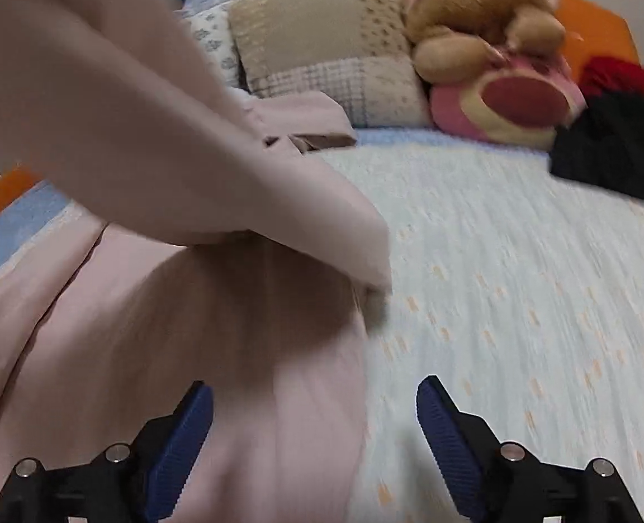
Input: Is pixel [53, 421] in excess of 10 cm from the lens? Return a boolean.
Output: True
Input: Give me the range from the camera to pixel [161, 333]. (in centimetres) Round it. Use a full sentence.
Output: Pixel [161, 333] appears at a camera distance of 22 cm.
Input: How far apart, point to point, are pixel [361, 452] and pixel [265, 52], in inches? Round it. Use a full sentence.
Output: Taking depth into account, pixel [361, 452] and pixel [265, 52] are 29 in apart.
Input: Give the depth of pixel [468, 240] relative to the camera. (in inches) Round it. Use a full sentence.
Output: The camera sees pixel [468, 240] at a depth of 10 in.
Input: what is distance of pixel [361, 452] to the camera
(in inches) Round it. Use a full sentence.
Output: Pixel [361, 452] appears at a camera distance of 6 in.
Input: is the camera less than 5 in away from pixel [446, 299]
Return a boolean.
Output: False
